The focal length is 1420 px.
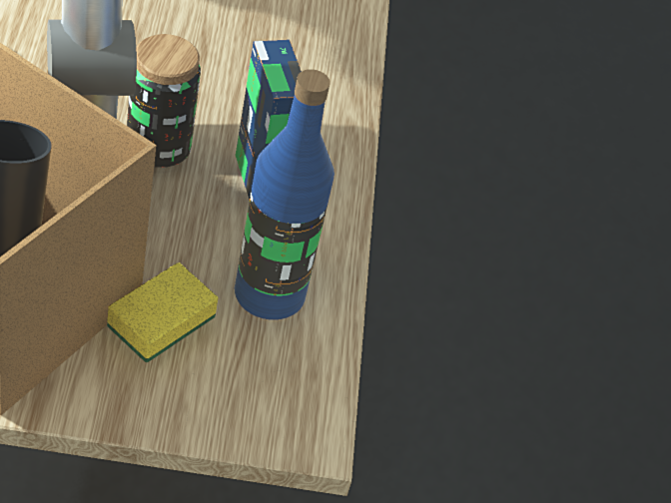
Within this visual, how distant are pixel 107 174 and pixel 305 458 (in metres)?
0.334

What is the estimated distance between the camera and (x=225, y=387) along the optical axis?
1.415 meters

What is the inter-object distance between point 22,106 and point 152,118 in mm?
176

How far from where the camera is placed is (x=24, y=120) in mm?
1407

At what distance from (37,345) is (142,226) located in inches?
6.00

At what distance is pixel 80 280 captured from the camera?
4.379ft

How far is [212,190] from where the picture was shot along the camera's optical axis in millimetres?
1588

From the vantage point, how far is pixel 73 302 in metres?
1.348

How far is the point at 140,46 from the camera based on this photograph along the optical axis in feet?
4.969

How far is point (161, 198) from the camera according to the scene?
156.8 centimetres

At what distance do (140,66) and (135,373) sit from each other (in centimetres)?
32.8

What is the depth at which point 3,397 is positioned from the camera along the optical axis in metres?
1.335

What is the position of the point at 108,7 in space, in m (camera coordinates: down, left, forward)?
(-0.230, 0.214, 1.347)

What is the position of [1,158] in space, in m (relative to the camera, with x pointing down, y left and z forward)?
(-0.086, 0.308, 1.323)

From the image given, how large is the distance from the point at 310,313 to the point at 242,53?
0.408 metres

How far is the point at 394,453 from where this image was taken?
99.93 inches

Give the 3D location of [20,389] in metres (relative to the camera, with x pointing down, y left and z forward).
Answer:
(0.131, 0.298, 1.356)
